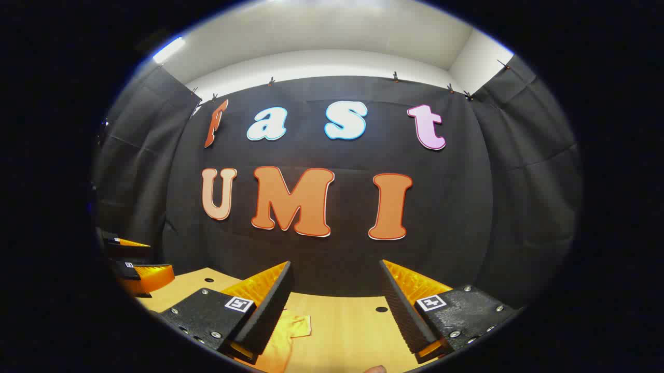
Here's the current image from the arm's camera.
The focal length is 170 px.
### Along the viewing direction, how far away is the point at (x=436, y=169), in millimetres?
609

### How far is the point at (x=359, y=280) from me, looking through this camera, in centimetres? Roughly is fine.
63

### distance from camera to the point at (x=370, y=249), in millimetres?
625

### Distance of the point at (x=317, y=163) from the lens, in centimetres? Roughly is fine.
65

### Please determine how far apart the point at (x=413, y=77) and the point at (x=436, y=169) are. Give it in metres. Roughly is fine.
0.64

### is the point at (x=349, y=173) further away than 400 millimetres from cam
Yes

